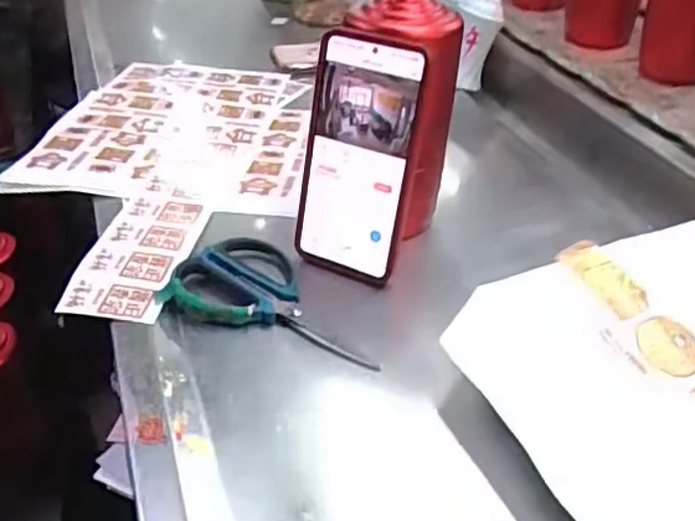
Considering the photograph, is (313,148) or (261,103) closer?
(313,148)

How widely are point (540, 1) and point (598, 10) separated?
17.2 cm

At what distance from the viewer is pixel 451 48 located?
51.1 centimetres

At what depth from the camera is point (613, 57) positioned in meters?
0.882

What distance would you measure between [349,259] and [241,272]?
0.080 metres

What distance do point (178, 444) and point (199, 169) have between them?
0.319 m

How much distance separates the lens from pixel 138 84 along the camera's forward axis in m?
0.798

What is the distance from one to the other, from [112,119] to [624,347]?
532 millimetres

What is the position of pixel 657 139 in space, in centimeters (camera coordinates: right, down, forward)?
(28.5, -11.2, 67.6)

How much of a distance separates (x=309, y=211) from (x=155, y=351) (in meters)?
0.152

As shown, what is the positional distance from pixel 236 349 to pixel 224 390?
0.127 ft

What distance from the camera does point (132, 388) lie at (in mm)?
442

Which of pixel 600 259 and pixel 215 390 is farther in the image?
pixel 600 259

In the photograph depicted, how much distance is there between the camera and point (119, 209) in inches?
23.27

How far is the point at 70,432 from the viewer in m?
1.008

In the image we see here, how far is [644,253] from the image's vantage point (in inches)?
19.51

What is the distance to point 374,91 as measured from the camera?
48.6 cm

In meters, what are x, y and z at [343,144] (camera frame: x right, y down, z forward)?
(-0.003, -0.081, 0.507)

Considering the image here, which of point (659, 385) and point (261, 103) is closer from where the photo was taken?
point (659, 385)

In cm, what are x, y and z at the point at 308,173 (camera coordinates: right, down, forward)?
(-2.9, -6.4, 53.4)

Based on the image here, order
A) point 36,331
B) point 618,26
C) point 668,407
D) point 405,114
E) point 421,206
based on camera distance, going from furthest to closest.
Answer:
point 36,331
point 618,26
point 421,206
point 405,114
point 668,407

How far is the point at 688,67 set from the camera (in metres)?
0.815

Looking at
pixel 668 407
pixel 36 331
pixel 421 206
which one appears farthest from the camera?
pixel 36 331
